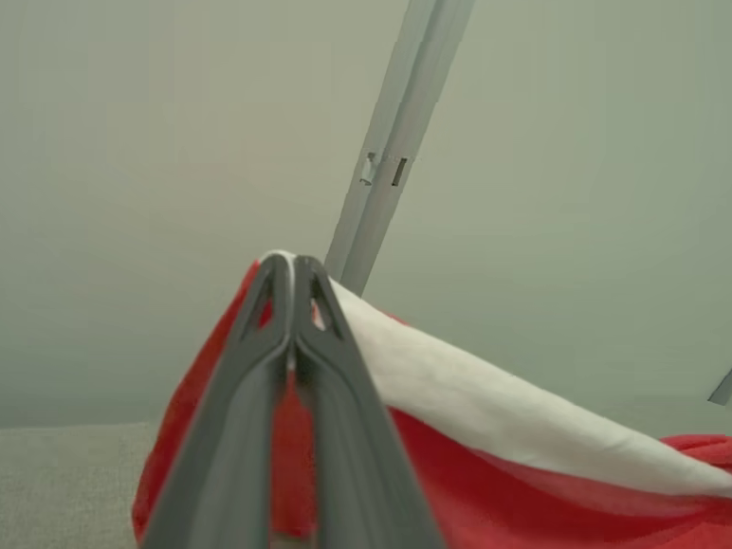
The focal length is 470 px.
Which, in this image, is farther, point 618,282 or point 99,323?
point 618,282

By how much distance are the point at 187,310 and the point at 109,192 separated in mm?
167

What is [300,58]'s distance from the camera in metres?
0.44

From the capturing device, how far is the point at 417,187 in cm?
57.8

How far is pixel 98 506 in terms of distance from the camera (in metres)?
0.21

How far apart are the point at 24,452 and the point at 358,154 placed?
0.41 m

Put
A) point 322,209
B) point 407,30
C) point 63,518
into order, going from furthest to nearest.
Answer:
point 322,209 → point 407,30 → point 63,518

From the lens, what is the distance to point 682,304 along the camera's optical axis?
3.057 feet

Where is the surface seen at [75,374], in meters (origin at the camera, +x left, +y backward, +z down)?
(0.338, -0.495, 0.120)

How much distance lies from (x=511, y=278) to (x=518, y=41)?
323 millimetres

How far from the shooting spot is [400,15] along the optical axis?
462 millimetres

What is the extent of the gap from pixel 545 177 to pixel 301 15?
389 mm

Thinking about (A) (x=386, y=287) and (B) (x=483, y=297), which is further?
(B) (x=483, y=297)

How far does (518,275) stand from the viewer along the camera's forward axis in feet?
2.38

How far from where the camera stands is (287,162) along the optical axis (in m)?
0.48

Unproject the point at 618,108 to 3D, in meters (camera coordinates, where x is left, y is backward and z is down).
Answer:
(-0.317, -0.646, -0.213)

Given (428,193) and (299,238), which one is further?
(428,193)

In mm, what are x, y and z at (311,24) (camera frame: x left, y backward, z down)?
(50, -425, -238)

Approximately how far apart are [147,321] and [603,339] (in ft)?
2.48

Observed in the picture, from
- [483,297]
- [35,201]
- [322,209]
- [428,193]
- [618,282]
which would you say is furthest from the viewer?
[618,282]

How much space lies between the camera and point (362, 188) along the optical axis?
0.54m

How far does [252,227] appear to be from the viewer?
0.50 metres

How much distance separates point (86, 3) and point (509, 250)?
58.7 cm
